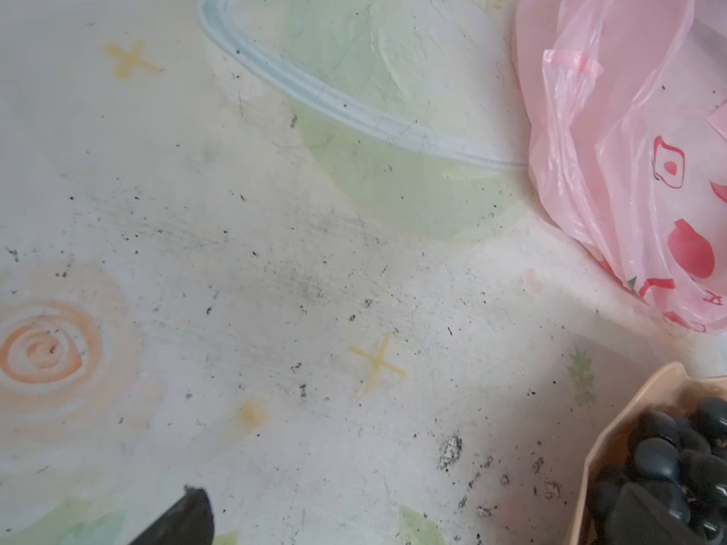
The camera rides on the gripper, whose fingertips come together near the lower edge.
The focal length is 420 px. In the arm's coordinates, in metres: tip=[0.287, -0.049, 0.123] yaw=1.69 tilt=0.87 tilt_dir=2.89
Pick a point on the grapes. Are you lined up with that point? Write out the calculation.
Grapes: pixel (698, 465)
Spot straight below the gripper: (316, 472)
Error right in the image ~ 0.166 m
Error up in the image ~ 0.001 m
Image right, in the arm's axes = (cos(yaw), sin(yaw)) = (cos(1.69), sin(1.69)) = (-0.119, 0.993)
Image up, in the arm's axes = (-sin(yaw), cos(yaw)) = (-0.993, -0.119)
Move = error right * image right + error up * image up = 0.166 * (-0.119, 0.993) + 0.001 * (-0.993, -0.119) = (-0.021, 0.165) m
Target = tip + move = (0.287, -0.049) + (-0.021, 0.165) = (0.266, 0.116) m
Distance to move = sqrt((-0.021)**2 + 0.165**2) = 0.166 m
Lined up (within 0.02 m)? 0.166 >= 0.02, so no
